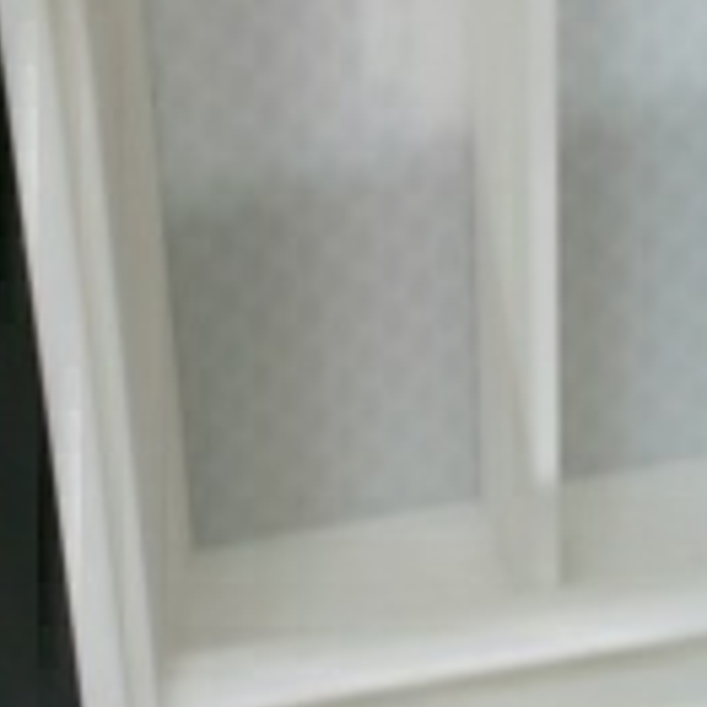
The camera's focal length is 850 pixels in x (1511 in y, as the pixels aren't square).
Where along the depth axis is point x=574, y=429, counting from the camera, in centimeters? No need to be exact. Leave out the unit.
18

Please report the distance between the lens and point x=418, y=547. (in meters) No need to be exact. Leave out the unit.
0.17

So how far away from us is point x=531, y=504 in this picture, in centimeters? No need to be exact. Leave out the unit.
14

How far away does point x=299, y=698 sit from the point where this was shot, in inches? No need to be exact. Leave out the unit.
5

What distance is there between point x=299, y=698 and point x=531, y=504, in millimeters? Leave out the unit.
42

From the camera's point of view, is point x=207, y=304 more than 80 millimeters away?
yes

